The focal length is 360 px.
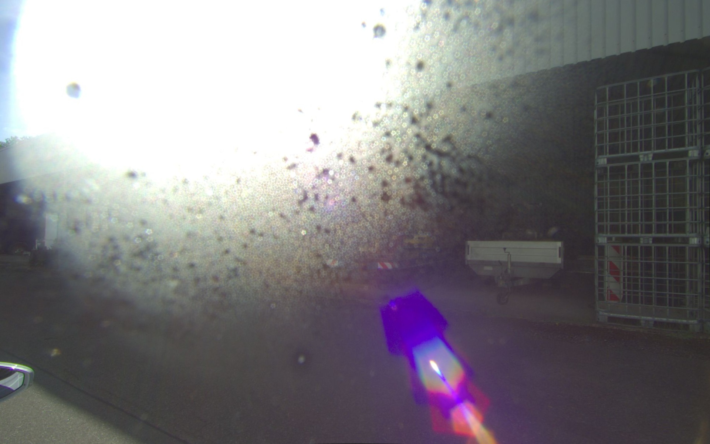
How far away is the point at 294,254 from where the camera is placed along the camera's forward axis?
10.5 m

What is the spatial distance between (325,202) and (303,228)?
37.5 inches

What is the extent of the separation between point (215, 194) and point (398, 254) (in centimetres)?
2494

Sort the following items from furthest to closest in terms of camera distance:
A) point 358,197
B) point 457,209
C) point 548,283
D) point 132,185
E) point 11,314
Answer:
point 132,185, point 457,209, point 358,197, point 548,283, point 11,314

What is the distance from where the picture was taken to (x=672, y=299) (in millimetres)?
5887

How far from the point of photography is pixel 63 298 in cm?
797

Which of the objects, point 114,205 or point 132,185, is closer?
point 114,205

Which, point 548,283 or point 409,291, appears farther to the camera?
point 548,283

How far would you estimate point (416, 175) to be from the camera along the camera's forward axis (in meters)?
19.9

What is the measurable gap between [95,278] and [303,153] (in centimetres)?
901

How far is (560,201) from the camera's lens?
59.9 ft

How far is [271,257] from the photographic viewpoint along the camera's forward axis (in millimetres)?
10450

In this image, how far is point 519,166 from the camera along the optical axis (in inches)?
679

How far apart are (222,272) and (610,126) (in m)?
8.47

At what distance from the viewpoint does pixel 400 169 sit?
18.9 m

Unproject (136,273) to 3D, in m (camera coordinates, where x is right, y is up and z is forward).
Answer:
(-7.35, -1.44, 12.19)

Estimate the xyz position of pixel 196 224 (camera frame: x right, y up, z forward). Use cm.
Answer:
(-928, 24, 2117)

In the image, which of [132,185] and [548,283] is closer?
[548,283]

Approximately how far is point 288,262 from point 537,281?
7028mm

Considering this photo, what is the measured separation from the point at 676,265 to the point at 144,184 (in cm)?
2796

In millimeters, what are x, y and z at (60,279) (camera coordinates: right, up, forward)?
(-8988, -1483, 11075)

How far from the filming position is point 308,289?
845 centimetres

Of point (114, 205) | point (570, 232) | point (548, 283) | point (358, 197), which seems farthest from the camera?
point (114, 205)
